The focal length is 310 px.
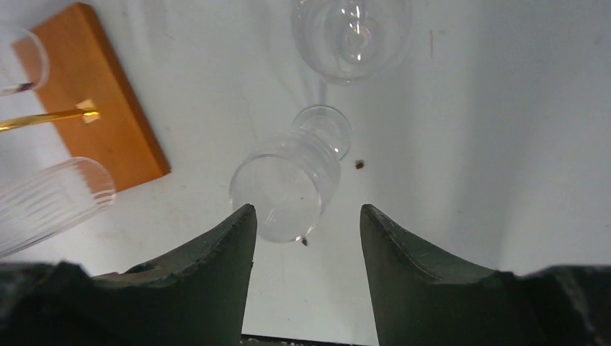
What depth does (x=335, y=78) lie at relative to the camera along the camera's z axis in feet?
1.083

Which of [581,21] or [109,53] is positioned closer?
[581,21]

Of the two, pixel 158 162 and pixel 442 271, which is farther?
pixel 158 162

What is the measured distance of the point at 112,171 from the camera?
1.313 feet

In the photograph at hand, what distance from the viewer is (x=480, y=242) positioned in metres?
0.357

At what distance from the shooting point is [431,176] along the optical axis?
344 millimetres

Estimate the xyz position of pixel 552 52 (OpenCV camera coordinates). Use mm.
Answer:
(228, -113, 286)

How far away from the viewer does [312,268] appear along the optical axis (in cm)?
41.2

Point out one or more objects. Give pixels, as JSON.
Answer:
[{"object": "clear wine glass", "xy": [286, 189]}]

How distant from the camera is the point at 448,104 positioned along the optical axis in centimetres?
31.7

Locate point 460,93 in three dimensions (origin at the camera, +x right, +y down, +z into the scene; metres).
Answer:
(0.154, -0.081, 0.312)

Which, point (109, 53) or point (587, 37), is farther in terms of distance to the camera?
point (109, 53)

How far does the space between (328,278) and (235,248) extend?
1.079ft

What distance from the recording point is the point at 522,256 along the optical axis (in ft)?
1.156

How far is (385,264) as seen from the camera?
0.098 meters

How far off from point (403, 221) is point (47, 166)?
1.635ft

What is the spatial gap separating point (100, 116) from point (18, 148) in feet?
0.588

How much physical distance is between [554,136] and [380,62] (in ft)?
0.621
